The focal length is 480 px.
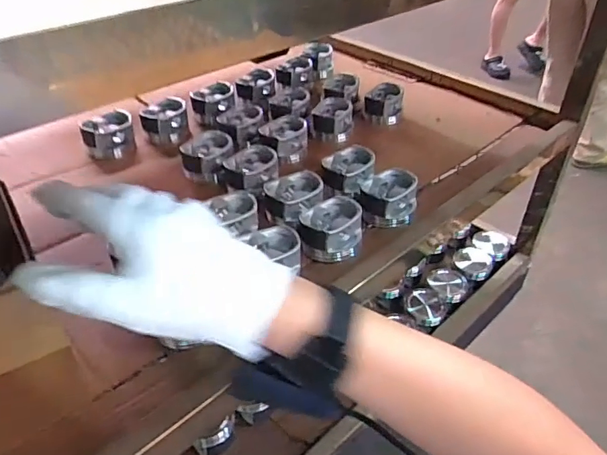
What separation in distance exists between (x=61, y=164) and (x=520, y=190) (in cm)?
80.3

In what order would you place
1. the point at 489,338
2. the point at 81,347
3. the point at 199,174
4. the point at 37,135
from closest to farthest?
the point at 81,347, the point at 199,174, the point at 37,135, the point at 489,338

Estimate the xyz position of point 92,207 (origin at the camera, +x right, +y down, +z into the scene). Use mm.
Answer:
(-120, -12, 284)

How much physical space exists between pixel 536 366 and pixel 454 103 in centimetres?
99.4

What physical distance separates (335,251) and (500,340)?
4.147ft

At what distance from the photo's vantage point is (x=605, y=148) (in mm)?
1971

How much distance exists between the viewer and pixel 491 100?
2.945 feet

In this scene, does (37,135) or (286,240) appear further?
(37,135)

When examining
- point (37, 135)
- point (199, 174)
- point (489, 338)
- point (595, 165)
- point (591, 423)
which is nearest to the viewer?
point (199, 174)

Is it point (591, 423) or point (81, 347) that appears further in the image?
point (591, 423)

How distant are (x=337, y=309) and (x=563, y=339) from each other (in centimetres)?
142.3

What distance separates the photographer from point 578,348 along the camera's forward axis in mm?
1390

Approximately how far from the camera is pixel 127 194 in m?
0.290

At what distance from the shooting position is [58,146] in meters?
0.791

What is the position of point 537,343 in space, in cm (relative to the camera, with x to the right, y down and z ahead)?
(75.1, 37.4, 151.2)

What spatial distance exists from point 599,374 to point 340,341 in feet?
4.659

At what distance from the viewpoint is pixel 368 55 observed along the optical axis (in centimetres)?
106.6

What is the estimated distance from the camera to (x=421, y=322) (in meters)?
0.860

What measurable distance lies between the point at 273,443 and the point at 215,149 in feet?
1.462

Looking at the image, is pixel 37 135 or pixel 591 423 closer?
pixel 37 135

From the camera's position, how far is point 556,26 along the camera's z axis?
6.193 ft

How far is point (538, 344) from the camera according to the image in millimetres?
1510

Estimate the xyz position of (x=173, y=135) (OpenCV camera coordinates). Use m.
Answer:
(-0.216, -0.153, 0.823)
